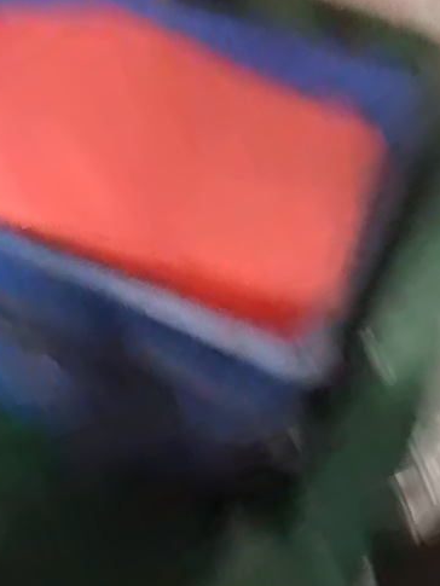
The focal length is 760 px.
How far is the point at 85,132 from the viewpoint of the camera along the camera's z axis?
96.1cm

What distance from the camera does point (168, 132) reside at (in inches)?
38.70

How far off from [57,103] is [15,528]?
0.569 meters

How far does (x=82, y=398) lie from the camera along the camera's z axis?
92.1 centimetres

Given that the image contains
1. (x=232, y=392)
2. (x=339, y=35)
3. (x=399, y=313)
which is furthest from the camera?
(x=339, y=35)

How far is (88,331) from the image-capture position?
78.1 cm

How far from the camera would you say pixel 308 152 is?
96.4cm

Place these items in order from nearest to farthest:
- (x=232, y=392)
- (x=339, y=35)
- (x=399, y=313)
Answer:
(x=399, y=313) < (x=232, y=392) < (x=339, y=35)

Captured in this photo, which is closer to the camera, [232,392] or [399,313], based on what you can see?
[399,313]

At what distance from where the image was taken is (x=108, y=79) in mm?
952

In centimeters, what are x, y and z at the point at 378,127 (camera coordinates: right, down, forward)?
(17.6, -18.2, 93.4)

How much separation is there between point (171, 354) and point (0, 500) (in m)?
0.448

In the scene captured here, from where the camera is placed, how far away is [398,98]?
91.6 cm

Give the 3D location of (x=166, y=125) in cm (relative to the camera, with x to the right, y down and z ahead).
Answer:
(-7.0, -20.2, 98.1)

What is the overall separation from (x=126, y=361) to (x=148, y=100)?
1.125 ft

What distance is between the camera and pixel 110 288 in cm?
71.5

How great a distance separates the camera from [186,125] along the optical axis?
98.1 centimetres

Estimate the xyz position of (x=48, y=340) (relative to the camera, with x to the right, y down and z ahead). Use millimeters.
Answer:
(-190, 52, 832)

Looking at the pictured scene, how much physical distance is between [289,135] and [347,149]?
7.0cm

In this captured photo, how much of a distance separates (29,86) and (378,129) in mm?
405

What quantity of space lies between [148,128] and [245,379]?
39.6 cm

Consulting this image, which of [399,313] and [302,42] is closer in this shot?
[399,313]
